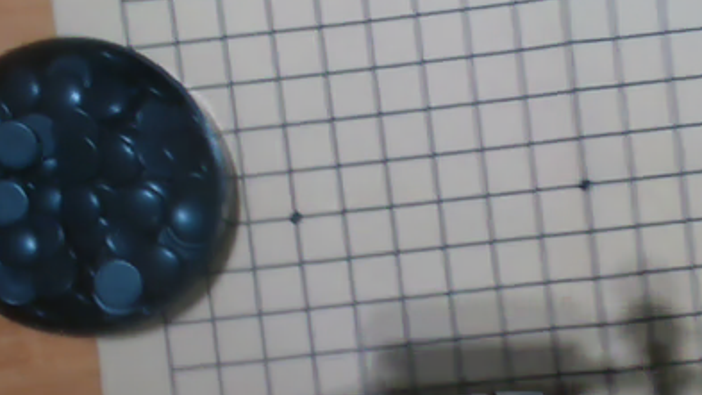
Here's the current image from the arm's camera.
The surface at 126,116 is 0.037 m above the work surface.
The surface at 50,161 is 0.037 m above the work surface.
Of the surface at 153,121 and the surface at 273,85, the surface at 153,121 is higher.
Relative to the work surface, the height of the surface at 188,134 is 0.039 m.
